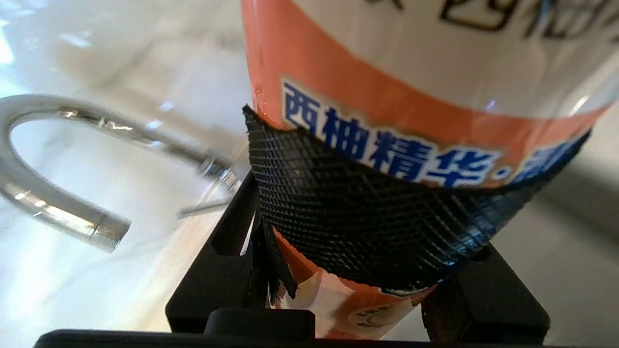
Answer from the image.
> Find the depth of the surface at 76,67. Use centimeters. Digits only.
36.6
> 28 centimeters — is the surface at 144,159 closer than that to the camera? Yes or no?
no
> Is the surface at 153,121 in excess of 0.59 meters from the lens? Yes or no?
no
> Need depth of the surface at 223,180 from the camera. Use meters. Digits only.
0.454
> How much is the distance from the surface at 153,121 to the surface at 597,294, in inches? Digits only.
24.4
